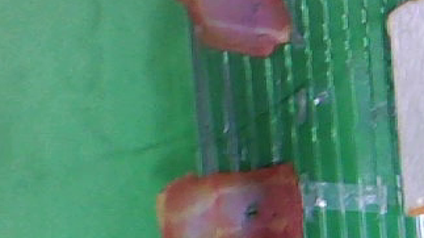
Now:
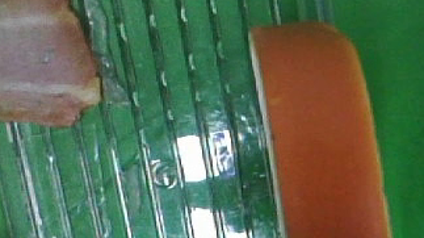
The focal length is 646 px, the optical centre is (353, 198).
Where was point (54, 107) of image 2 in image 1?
[257, 42]
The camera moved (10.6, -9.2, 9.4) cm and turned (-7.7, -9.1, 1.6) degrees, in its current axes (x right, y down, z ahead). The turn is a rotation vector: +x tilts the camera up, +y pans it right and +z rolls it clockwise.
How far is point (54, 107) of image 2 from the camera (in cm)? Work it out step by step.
Match in image 1: (257, 42)
Lens distortion: small
Without the rotation = (257, 42) rotated by (7.7, 9.1, -1.6) degrees = (353, -50)
Shift in x = 353 − 54 = 299 px
Pixels from centre = 353 − 353 = 0 px
Depth = (focal length × move right − pixels from centre × move ahead) / shift = (646 × 10.6 − 0 × 9.4) / 299 = (6847.6 − 0) / 299 = 6847.6 / 299 = 22.9 cm
